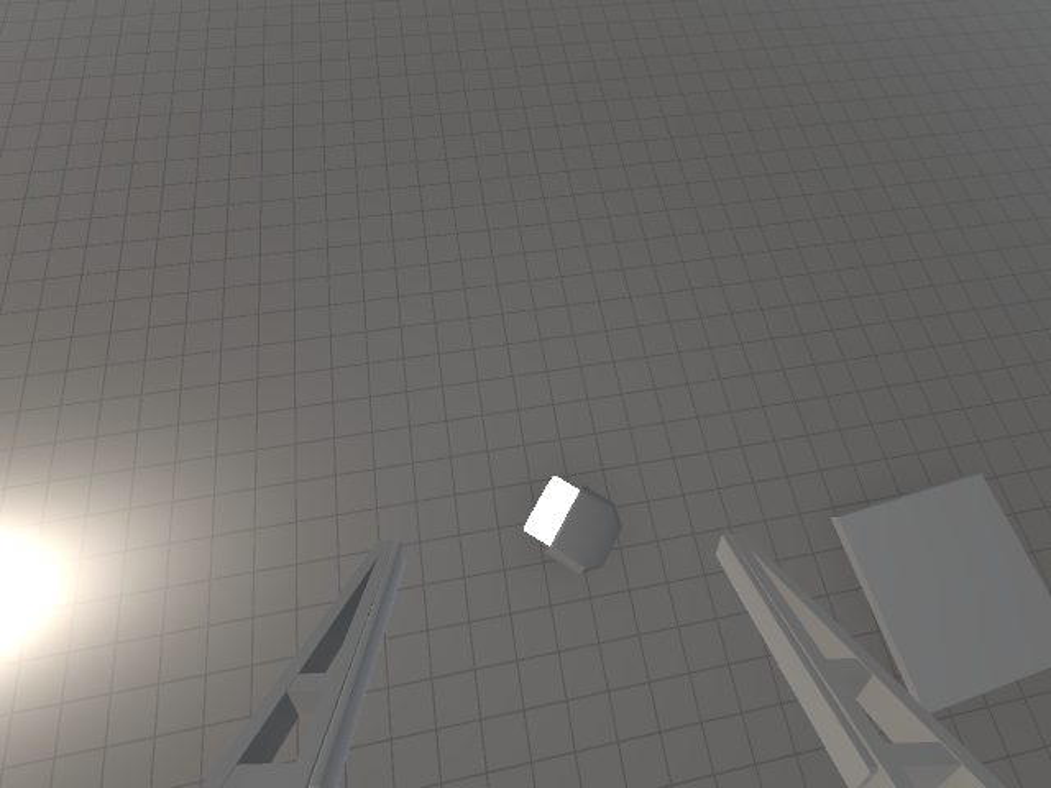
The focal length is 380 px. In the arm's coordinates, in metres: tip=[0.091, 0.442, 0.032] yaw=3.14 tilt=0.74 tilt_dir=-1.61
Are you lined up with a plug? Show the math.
Plug: pixel (575, 526)
Where the gripper would land if lowered straight down: (543, 531)
Gap right in the picture ≈ 0.011 m
Gap up in the picture ≈ 0.002 m
Picture right, in the arm's axes = (cos(yaw), sin(yaw)) = (cos(3.14), sin(3.14)) = (-1.000, 0.002)
Picture up, in the arm's axes = (-sin(yaw), cos(yaw)) = (-0.002, -1.000)
Move = gap right × picture right + gap up × picture up = 0.011 × (-1.000, 0.002) + 0.002 × (-0.002, -1.000) = (-0.011, -0.002) m
Goal = tip + move = (0.091, 0.442) + (-0.011, -0.002) = (0.080, 0.440) m
Distance to move = √((-0.011)² + (-0.002)²) = 0.011 m
Lined up (within 0.02 m)? 0.011 < 0.02, so yes
